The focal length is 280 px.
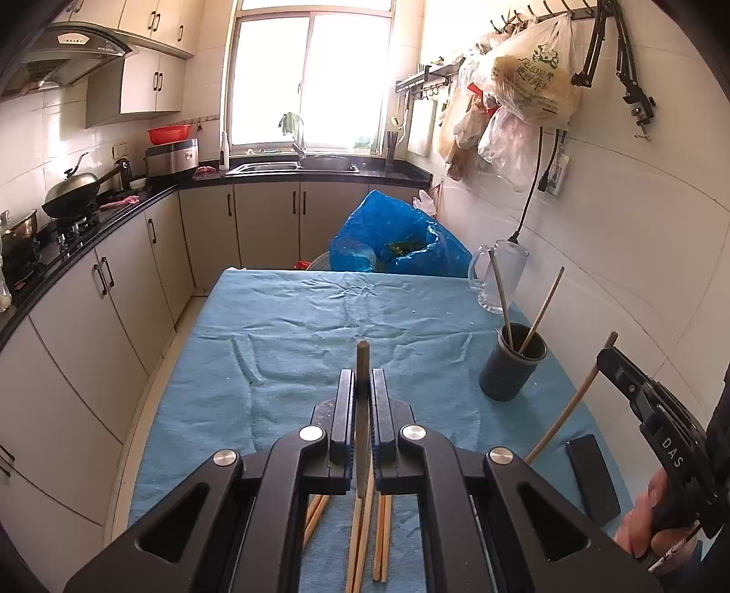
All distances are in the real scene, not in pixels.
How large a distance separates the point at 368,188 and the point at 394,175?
0.208 meters

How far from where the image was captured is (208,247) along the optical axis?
1.479 meters

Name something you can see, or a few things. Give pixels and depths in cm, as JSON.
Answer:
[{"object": "blue cloth", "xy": [283, 329], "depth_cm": 47.2}]

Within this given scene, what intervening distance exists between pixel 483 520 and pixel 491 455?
19 mm

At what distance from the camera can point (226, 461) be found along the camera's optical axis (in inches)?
2.42

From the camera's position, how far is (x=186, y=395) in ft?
1.072

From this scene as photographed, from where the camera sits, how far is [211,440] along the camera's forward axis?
0.928 ft

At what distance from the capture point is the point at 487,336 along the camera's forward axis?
515 mm

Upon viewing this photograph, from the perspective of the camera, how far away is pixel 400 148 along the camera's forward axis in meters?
1.720

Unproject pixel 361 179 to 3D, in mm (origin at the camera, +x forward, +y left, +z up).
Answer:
(1386, 7, 669)

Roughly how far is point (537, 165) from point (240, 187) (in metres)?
1.364

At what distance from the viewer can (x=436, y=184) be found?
134.2 cm

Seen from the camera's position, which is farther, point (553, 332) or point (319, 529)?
point (553, 332)

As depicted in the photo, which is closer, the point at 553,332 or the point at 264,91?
the point at 553,332

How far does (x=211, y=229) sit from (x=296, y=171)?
0.587m

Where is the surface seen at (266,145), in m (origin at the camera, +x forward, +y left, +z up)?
(1.727, 0.705, 1.174)

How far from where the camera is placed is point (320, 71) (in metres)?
1.439

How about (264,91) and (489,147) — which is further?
(264,91)
